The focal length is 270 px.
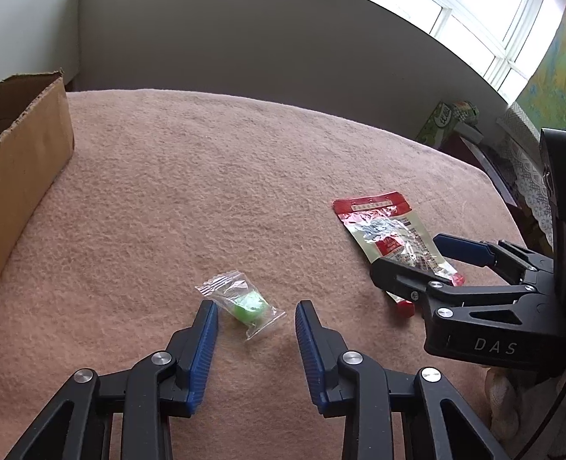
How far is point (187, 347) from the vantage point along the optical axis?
0.254 ft

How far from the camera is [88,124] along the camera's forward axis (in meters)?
0.169

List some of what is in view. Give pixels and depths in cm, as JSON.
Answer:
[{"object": "pouch", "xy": [388, 235], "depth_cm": 18.1}, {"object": "green candy", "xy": [247, 307], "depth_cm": 11.9}, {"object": "cloth-covered table", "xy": [197, 168], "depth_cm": 17.3}]

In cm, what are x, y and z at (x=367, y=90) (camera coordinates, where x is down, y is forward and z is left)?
(-42.2, 70.4, -26.6)

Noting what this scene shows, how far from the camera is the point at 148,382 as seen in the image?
0.188 ft

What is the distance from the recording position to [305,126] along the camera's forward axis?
0.254 meters

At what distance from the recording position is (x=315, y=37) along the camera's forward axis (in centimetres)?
55.1

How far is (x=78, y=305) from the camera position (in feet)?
0.315

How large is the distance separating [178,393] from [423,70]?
943 mm

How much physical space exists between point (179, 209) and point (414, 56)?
83.4cm

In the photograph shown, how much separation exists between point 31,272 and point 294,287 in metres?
0.148

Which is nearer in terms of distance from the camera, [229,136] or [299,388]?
[299,388]

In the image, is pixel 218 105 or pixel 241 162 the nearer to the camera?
pixel 241 162

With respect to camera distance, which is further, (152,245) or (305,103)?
(305,103)

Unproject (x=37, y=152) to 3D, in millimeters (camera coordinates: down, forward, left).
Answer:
(-47, 99, 138)

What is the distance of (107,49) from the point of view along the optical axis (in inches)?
17.37

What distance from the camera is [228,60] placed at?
1.864ft

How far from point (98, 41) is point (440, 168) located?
0.773m
